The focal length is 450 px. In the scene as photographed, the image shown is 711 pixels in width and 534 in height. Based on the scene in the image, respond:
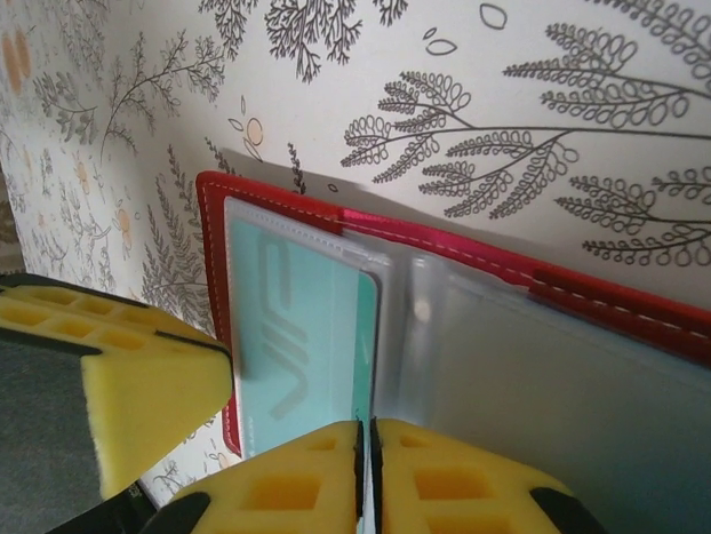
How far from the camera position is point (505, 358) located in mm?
77

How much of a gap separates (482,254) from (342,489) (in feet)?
0.146

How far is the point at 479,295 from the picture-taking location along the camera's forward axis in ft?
0.257

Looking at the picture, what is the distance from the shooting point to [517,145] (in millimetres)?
72

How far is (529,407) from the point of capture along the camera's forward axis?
2.95 inches

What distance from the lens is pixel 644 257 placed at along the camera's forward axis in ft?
0.204

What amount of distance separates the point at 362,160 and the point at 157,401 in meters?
0.078

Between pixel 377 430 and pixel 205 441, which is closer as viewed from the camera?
pixel 377 430

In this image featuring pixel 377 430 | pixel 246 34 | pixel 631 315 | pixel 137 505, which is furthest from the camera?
pixel 137 505

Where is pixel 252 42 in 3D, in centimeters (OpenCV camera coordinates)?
(-2.7, -5.8, 11.5)

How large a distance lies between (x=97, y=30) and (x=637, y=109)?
207 millimetres

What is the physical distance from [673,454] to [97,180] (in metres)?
0.256

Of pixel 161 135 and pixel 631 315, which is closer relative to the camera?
pixel 631 315

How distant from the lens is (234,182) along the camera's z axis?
12.8 centimetres

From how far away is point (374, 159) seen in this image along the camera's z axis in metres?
0.094

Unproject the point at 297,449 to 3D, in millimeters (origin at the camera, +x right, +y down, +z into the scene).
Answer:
(-10, 31, 76)

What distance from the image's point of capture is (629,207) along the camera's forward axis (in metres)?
0.062

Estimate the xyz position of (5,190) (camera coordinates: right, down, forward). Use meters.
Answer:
(-0.374, -0.082, 0.478)

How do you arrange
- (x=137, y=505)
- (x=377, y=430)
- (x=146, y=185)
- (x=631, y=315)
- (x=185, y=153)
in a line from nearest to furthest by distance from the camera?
(x=631, y=315), (x=377, y=430), (x=185, y=153), (x=146, y=185), (x=137, y=505)

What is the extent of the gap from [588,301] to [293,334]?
0.069m

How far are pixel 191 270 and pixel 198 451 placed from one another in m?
0.097

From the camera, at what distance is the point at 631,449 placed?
0.209 ft

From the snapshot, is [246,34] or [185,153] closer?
[246,34]
